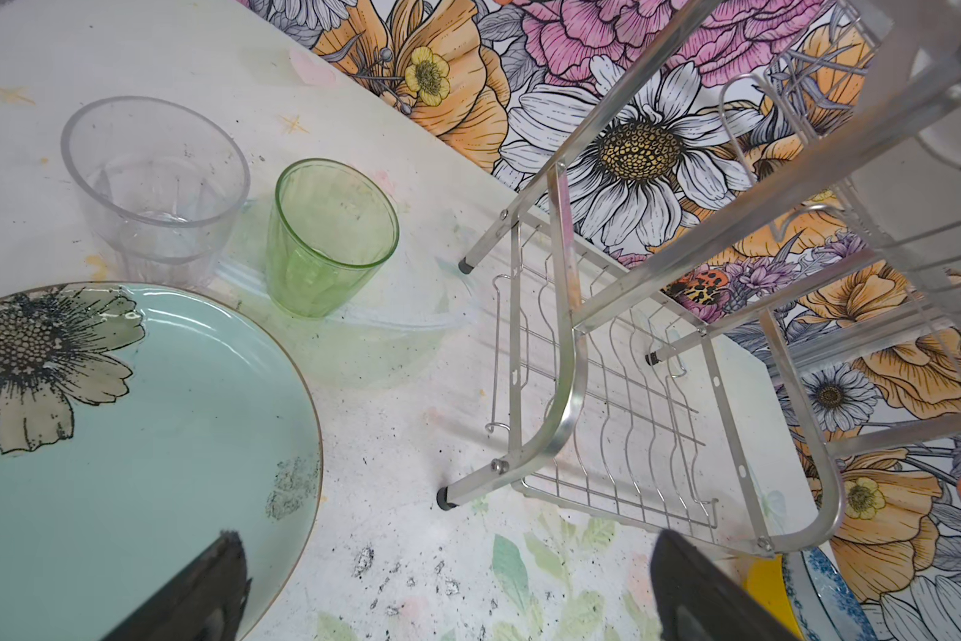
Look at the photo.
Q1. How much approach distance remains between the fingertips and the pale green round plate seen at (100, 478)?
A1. Around 10.1 centimeters to go.

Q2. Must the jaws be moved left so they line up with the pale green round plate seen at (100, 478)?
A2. Yes

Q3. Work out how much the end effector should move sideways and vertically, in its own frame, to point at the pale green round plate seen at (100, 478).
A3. It's 18.2 centimeters left and 7.8 centimeters down.

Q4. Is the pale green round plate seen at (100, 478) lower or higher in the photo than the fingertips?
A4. In the photo, the pale green round plate seen at (100, 478) appears higher than the fingertips.

